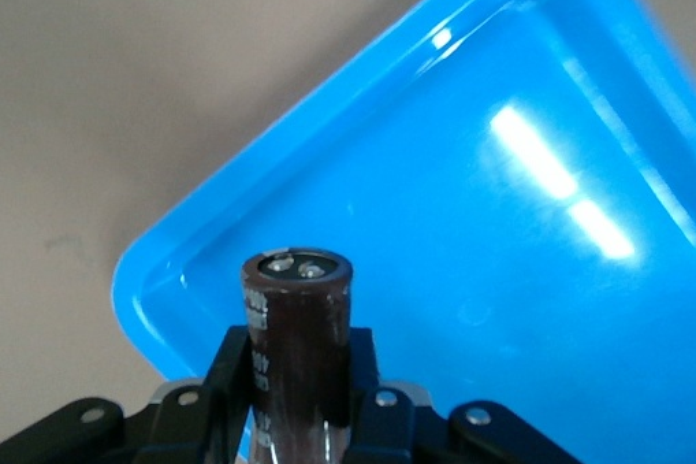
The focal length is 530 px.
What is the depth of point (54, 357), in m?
0.282
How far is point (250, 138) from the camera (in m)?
0.251
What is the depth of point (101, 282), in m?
0.271
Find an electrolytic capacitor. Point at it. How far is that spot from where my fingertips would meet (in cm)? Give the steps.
Where the fingertips would meet: at (299, 377), depth ≈ 16.4 cm
Electrolytic capacitor: at (298, 368), depth ≈ 13.3 cm
Forward = object depth - fingertip depth = 13.3 - 16.4 = -3.1 cm
Right of the fingertips ≈ 0.2 cm
Down from the fingertips ≈ -1.4 cm
Distance = sqrt(forward^2 + right^2 + down^2) = sqrt((-3.1)^2 + 0.2^2 + (-1.4)^2) = 3.4 cm
